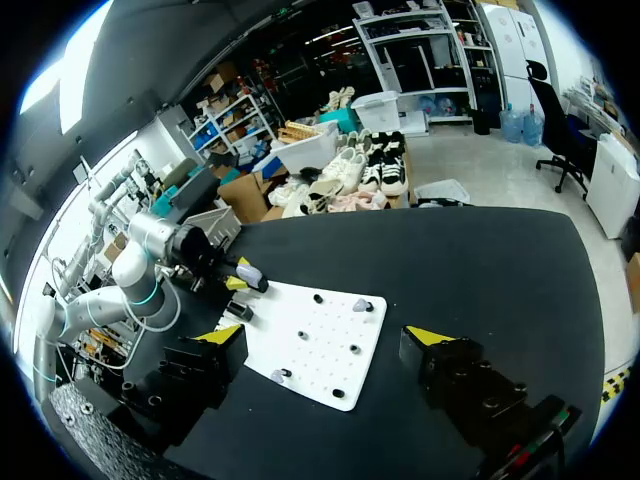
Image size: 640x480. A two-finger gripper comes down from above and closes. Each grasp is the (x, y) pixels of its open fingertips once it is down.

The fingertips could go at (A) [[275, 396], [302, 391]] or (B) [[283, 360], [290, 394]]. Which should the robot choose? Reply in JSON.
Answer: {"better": "B", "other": "slips"}

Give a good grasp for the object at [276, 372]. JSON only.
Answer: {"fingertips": [[284, 357], [287, 397]]}

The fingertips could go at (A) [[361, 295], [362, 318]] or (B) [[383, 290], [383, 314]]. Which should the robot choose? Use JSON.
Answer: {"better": "A", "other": "misses"}

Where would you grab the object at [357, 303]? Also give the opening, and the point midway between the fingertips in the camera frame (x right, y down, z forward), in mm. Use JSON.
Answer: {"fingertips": [[362, 295], [364, 318]], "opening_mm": 37, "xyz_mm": [53, 75, 276]}

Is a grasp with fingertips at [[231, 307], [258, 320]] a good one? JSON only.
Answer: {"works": true}

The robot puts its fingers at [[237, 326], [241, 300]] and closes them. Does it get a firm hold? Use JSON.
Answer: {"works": false, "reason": "blocked"}

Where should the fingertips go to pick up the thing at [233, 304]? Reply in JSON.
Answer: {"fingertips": [[239, 324], [248, 304]]}

